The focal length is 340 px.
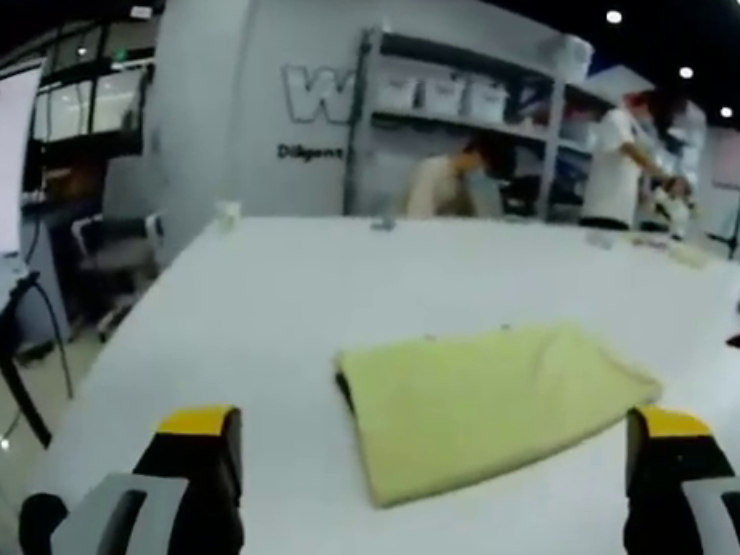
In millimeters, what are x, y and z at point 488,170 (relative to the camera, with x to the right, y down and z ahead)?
(508, -468, 1374)

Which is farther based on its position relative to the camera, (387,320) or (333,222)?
(333,222)

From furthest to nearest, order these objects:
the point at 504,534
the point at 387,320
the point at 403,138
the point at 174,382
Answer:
the point at 403,138, the point at 387,320, the point at 174,382, the point at 504,534

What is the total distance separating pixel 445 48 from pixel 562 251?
195.8cm

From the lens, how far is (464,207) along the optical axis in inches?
63.04

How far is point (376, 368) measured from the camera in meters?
0.372

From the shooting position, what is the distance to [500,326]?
49.3cm

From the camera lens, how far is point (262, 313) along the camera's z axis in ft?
1.634

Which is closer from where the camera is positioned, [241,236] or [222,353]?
[222,353]

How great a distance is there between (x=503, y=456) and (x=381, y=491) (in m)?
0.114

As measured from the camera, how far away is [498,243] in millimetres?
966

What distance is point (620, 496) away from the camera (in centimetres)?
19.1

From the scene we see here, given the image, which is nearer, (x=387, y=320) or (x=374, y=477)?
(x=374, y=477)

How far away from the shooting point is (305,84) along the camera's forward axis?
2381mm

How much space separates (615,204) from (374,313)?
5.532ft

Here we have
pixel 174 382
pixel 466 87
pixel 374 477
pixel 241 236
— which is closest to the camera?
pixel 374 477

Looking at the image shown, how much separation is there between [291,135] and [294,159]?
19.8 cm

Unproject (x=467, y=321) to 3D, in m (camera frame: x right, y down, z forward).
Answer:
(0.150, 0.069, 0.509)

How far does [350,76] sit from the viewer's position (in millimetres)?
2428

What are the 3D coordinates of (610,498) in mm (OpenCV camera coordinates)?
(194, 198, 193)

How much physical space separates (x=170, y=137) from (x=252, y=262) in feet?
6.631

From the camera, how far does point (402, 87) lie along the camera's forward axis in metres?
2.043

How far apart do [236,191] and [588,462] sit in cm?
275.7
